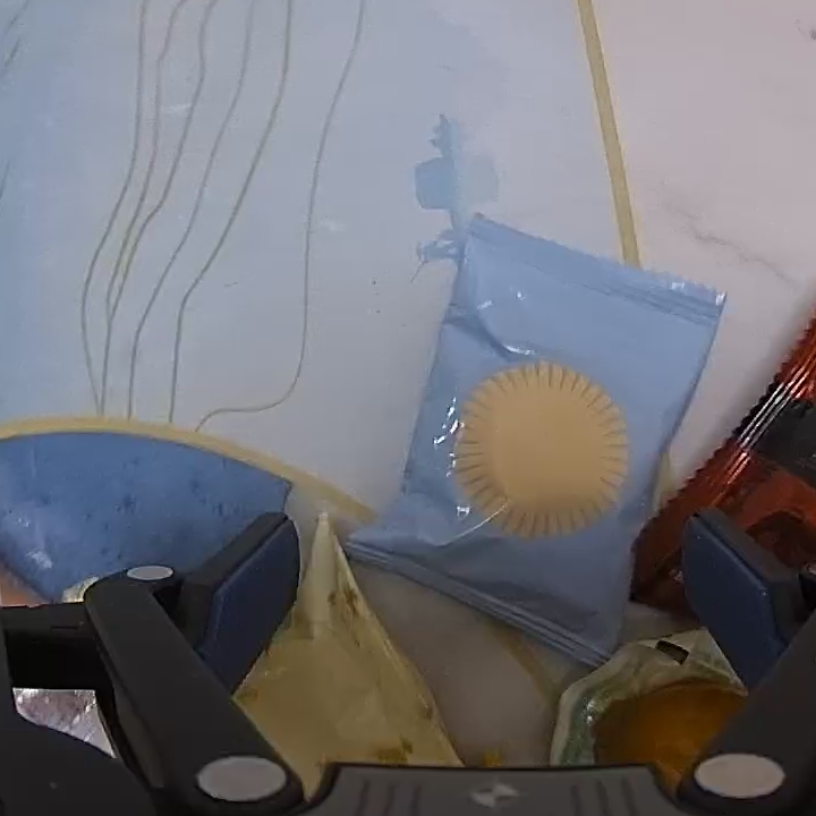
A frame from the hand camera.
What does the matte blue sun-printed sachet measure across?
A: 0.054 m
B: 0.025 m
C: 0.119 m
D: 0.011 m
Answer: A
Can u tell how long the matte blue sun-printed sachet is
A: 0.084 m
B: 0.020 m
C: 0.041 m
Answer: A
